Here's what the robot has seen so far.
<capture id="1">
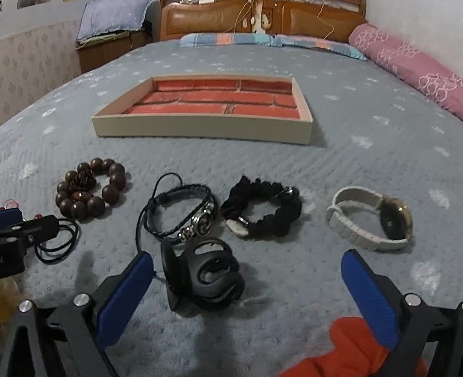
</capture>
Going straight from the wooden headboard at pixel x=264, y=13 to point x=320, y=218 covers 75.4 in.
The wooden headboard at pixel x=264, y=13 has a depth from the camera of 57.3 in.
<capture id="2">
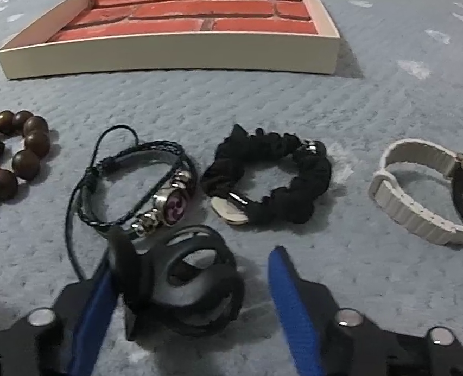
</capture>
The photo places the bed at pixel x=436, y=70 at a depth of 11.2 in.
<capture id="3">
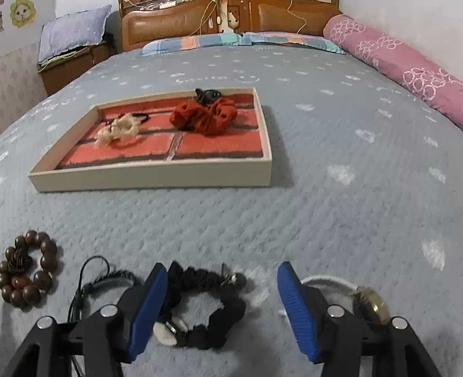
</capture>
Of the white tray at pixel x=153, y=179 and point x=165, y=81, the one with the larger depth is point x=165, y=81.
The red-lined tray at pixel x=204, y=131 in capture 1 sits 12.0 in from the camera.
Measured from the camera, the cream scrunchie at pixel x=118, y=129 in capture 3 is 12.9 in away.
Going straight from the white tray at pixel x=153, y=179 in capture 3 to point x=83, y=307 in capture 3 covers 5.8 in.
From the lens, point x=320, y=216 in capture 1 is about 8.0 in away.
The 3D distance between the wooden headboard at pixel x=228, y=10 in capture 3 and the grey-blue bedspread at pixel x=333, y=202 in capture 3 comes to 71.4 in.
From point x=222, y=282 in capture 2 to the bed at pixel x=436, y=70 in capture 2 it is 12.5 in.
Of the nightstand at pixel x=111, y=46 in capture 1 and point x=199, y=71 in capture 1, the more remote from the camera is the nightstand at pixel x=111, y=46 in capture 1.
